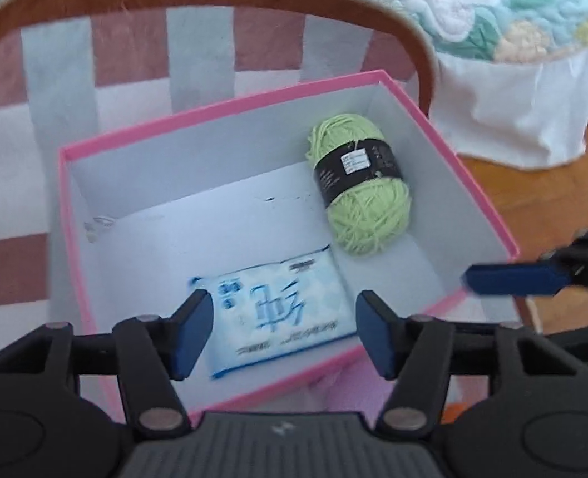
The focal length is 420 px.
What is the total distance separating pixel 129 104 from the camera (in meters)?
0.350

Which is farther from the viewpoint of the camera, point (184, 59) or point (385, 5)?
point (184, 59)

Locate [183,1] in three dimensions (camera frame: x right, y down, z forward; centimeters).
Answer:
(-10.0, -21.5, 32.5)

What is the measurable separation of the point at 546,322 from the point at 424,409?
40.7 cm

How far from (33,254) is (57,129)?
120 mm

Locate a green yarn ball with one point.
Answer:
(364, 189)

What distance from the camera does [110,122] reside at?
0.349 metres

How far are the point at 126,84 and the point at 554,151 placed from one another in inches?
20.50

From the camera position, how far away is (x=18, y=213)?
0.344 metres

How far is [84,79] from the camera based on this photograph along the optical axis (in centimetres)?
31.8

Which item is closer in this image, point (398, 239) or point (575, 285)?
point (575, 285)

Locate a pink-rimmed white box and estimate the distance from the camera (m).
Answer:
(431, 136), 0.326 m

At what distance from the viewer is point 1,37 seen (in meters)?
0.257

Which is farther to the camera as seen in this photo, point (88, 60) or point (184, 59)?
point (184, 59)

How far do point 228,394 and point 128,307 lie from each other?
11.1 cm

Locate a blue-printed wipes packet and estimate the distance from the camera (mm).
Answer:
[276, 304], 335 mm

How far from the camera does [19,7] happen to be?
251 mm

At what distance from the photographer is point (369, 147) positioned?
348 mm

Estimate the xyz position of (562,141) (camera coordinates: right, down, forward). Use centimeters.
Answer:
(36.9, -12.5, 47.0)

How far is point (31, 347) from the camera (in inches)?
3.10
